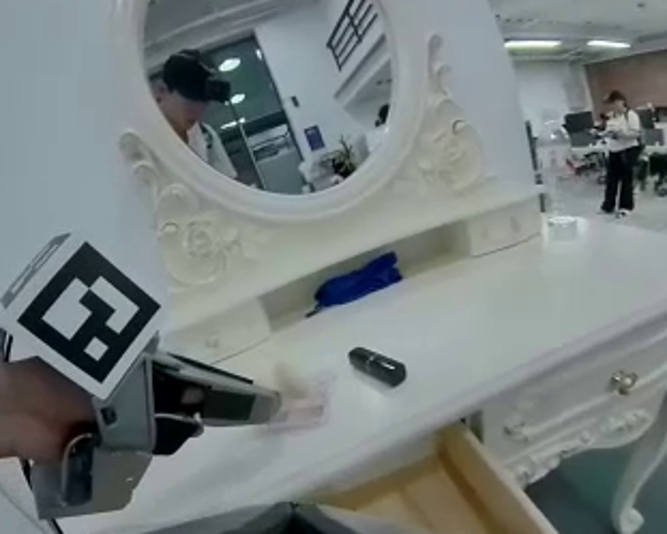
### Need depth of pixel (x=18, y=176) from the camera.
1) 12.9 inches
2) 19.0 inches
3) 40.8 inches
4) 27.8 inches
2

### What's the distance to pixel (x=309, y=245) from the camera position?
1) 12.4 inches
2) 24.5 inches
2

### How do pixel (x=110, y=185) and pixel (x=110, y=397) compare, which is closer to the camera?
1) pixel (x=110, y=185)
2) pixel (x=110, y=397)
2

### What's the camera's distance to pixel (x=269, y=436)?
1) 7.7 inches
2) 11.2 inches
2

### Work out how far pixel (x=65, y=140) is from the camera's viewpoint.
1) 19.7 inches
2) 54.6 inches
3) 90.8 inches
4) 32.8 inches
1

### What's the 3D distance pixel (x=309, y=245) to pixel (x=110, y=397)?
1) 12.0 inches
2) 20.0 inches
2

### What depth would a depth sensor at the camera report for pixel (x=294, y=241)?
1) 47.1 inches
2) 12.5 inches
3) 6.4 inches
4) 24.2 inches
4

